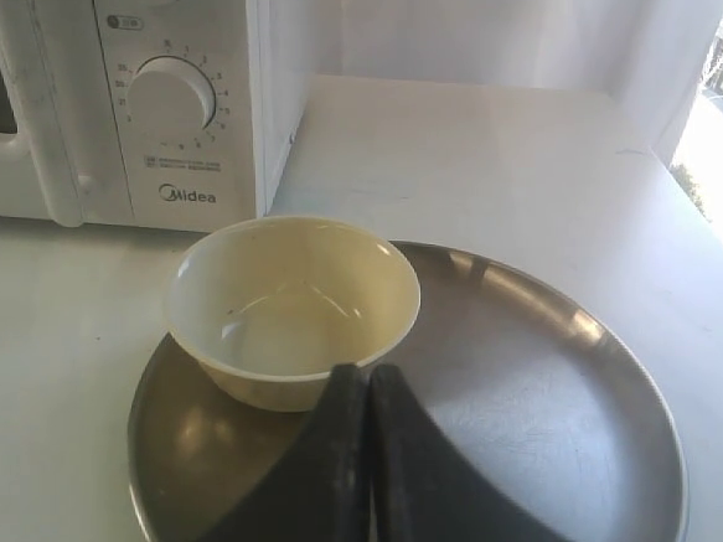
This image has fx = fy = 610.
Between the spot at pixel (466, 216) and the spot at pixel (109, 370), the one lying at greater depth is the spot at pixel (466, 216).
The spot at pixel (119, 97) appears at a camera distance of 336 mm.
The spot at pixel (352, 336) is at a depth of 329 mm.
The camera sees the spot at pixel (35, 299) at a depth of 348 mm.
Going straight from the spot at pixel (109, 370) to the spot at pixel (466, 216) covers 268 mm.
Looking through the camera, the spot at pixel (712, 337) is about 358 mm away.
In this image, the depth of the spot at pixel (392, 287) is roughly 323 mm.
